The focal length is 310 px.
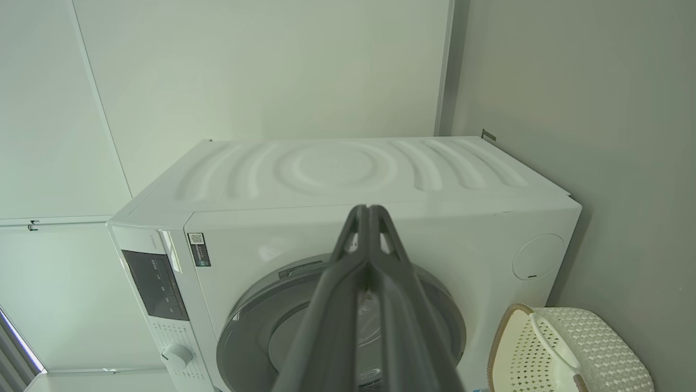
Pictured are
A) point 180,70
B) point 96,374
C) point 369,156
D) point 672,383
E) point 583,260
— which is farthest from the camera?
point 96,374

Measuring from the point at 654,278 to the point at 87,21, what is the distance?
1413mm

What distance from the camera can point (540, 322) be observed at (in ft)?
1.77

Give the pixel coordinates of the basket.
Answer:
[608,349]

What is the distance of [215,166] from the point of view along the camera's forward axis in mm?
685

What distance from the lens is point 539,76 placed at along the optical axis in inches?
25.51

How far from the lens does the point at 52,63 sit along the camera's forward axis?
0.93 meters

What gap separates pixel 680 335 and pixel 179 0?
129.0 centimetres

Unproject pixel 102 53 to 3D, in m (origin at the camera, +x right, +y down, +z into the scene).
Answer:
(-0.720, -0.417, 0.924)

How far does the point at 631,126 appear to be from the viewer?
446 mm

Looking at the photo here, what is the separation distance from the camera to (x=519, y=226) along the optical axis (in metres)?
0.54

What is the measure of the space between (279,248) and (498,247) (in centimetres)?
38.5

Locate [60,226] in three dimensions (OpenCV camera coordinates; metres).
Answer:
(-1.034, 0.110, 1.110)

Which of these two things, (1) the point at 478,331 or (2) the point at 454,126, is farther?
(2) the point at 454,126

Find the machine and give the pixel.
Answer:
[332, 174]

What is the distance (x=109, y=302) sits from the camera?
1.24 meters

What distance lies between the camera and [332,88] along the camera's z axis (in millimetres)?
1036

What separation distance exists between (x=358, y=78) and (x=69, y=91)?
0.90 metres

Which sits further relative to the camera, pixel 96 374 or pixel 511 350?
pixel 96 374
